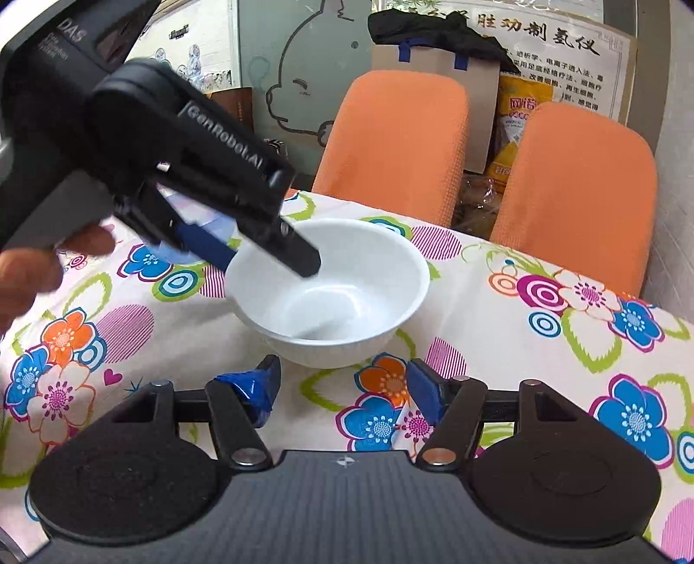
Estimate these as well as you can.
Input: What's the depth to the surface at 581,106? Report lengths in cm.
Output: 73.7
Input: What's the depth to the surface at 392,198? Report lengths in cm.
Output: 73.1
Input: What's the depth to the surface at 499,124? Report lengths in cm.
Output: 83.7
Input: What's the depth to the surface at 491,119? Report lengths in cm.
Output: 79.0
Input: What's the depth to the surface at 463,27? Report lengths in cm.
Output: 72.7
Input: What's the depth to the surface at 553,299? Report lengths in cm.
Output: 23.6
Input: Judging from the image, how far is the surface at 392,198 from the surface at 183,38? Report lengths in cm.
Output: 193.9
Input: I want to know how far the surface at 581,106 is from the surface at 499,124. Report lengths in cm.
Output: 33.0
